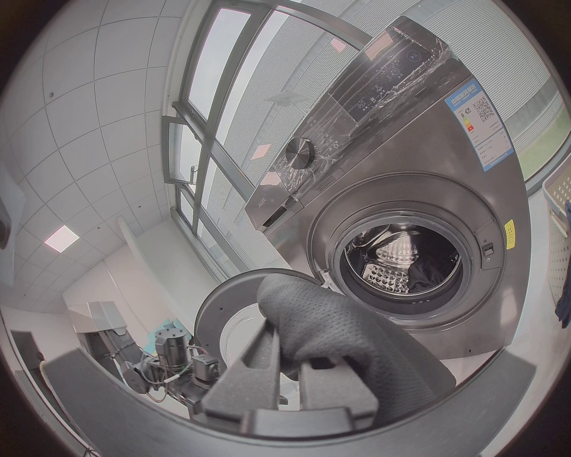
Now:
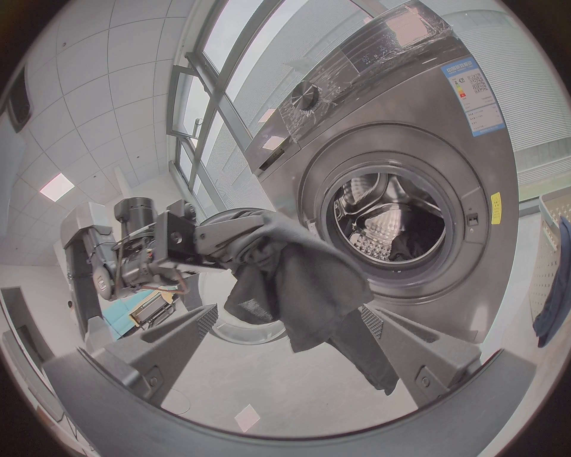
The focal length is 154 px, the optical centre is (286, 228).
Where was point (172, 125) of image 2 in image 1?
[169, 173]
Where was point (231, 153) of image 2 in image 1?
[230, 196]
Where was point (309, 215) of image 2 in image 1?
[322, 266]
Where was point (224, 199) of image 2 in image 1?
[228, 237]
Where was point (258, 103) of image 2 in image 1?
[248, 144]
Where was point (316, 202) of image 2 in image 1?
[327, 254]
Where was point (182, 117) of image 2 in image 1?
[177, 164]
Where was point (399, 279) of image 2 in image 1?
[422, 312]
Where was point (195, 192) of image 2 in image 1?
[199, 235]
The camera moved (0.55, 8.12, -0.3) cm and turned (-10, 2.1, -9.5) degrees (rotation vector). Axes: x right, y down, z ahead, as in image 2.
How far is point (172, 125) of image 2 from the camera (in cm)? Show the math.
In image 1: (169, 173)
Lens distortion: too large to triangulate
Depth ≈ 193.5 cm
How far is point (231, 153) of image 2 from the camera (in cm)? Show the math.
In image 1: (230, 196)
Lens distortion: too large to triangulate
Depth ≈ 171.8 cm
